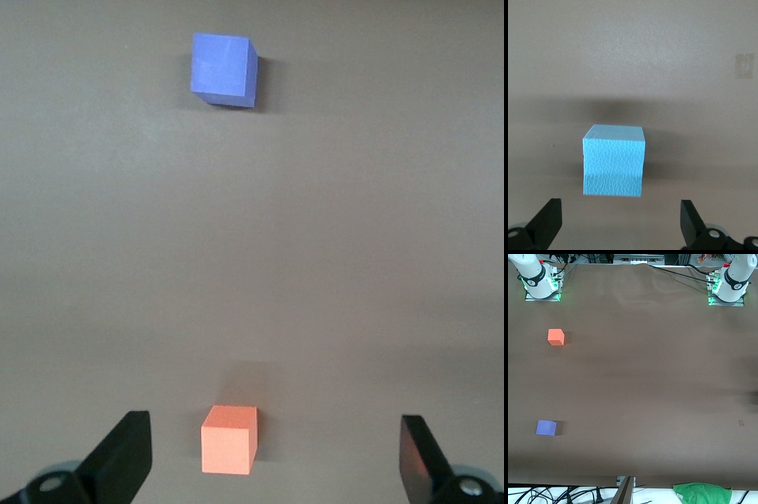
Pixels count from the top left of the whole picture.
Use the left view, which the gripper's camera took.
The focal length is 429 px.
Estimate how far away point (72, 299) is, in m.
0.57
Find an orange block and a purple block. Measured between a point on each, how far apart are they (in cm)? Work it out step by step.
Orange block: pixel (229, 439), depth ≈ 53.1 cm
Purple block: pixel (225, 69), depth ≈ 45.2 cm
Gap in the image plane ≈ 42.5 cm
Depth gap = 53.1 - 45.2 = 7.9 cm
Distance = √(gap in the image plane² + depth gap²) = √(42.5² + 7.9²) = 43.2 cm
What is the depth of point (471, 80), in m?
0.50
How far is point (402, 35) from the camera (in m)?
0.50
